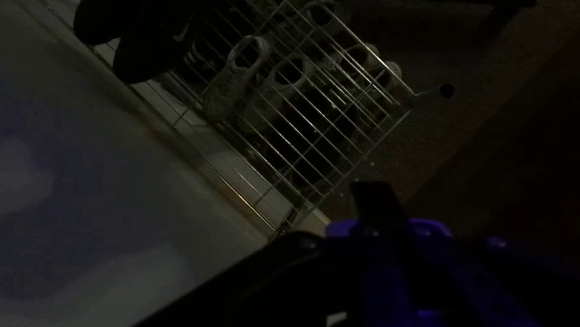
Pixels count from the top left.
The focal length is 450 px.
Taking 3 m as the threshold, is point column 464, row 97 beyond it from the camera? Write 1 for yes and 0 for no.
0

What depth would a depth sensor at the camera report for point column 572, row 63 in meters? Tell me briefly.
Around 1.38 m.

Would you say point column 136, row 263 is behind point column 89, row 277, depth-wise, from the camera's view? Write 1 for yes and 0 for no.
1

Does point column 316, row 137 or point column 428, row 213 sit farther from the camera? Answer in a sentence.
I think point column 428, row 213.

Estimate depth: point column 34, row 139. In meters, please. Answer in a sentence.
It's about 0.63 m away.

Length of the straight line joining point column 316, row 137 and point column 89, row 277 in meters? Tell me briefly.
Roughly 0.89 m.

